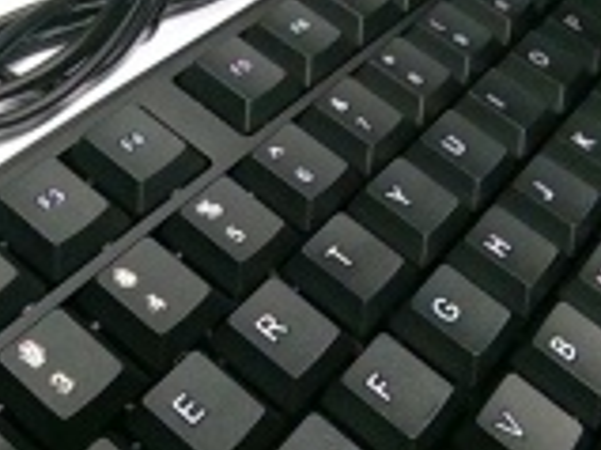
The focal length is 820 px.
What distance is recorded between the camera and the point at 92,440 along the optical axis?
113 mm

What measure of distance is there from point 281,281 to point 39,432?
47mm

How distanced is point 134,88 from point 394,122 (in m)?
0.050

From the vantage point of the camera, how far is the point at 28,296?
0.123 m

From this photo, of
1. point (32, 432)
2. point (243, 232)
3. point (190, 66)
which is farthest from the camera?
point (190, 66)

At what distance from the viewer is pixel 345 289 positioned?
0.442 ft

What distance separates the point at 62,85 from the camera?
165 mm

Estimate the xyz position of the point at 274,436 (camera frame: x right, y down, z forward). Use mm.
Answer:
(-4, 31, 120)

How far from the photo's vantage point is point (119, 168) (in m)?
0.138

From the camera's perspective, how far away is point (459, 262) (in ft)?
0.484

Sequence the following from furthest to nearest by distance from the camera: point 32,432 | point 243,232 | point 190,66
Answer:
point 190,66 → point 243,232 → point 32,432

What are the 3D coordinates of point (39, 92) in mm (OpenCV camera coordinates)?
(-54, -27, 168)

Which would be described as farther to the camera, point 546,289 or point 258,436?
point 546,289

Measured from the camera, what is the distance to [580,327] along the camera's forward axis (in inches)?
5.58

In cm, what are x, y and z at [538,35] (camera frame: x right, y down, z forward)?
(5.3, -4.2, 18.9)

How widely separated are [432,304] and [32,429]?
66 millimetres

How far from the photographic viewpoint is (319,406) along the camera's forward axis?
12.2 centimetres

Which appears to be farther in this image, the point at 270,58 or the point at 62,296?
the point at 270,58

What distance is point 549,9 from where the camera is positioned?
0.203 meters

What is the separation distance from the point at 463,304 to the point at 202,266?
0.044 metres

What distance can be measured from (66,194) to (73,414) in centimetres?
3.8

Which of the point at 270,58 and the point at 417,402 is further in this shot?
the point at 270,58

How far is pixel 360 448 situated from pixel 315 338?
0.71 inches
